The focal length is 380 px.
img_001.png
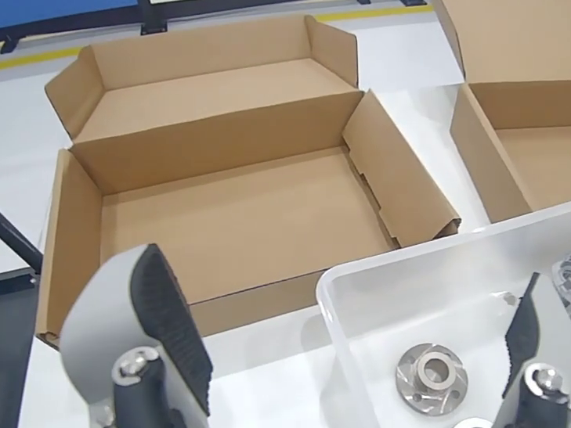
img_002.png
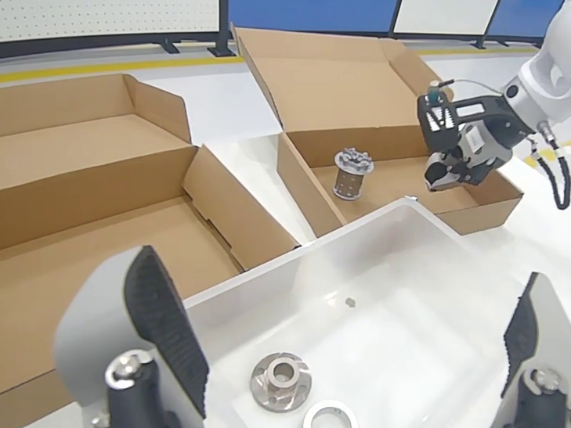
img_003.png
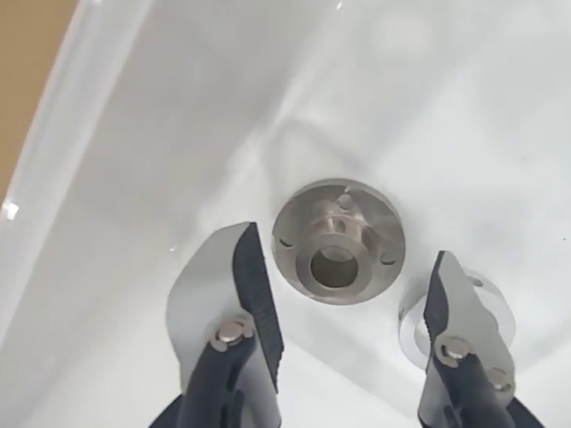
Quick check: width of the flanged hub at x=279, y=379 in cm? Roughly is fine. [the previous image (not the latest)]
It's about 6cm across.

